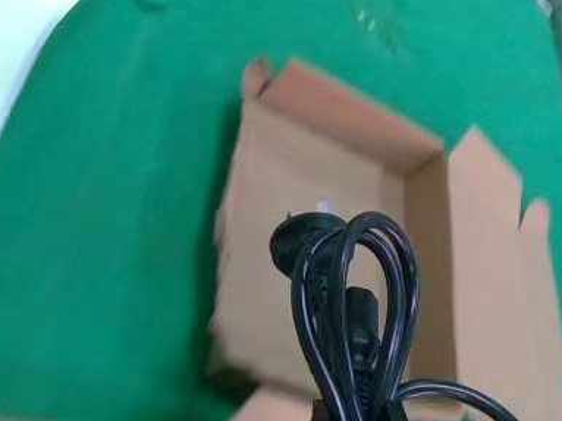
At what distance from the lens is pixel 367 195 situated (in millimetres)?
524

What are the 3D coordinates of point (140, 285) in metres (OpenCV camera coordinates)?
(-0.090, 0.048, 0.377)

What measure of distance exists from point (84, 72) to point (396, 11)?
1.326 feet

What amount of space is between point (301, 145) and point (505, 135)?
1.096 feet

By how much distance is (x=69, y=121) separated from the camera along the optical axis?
0.395 meters

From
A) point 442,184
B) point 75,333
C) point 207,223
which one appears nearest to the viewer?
point 75,333

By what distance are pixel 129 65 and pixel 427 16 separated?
0.426 meters

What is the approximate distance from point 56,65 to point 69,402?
0.225m

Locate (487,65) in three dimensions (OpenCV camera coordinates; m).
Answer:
(0.275, -0.194, 0.748)

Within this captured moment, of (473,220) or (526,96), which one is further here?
(526,96)

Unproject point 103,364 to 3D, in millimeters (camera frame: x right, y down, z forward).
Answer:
(-104, 91, 345)

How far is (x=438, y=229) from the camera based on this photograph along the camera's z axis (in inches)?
19.78

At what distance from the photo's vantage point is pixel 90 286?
0.359 meters

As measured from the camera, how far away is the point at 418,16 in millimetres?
698

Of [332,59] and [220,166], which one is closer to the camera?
[220,166]

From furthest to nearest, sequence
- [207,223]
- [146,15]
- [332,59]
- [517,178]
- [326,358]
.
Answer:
[517,178], [332,59], [146,15], [207,223], [326,358]

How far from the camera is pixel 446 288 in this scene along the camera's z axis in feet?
1.543

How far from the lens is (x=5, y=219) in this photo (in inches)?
13.76

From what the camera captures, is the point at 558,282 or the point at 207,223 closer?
the point at 207,223

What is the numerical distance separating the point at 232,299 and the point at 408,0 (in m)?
0.486

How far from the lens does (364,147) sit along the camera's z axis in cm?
53.0

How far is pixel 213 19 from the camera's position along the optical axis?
50.6 centimetres

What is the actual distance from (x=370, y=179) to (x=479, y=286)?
0.138 m
